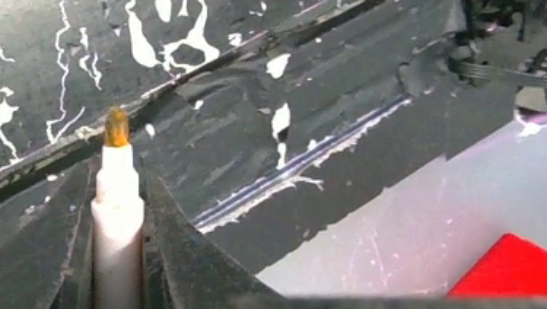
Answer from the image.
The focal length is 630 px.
camera-to-spot at (502, 267) distance	20.0 inches
the spot at (213, 268) or the spot at (358, 124) in front	the spot at (213, 268)
the spot at (197, 188) or the spot at (59, 63) farther away	the spot at (197, 188)
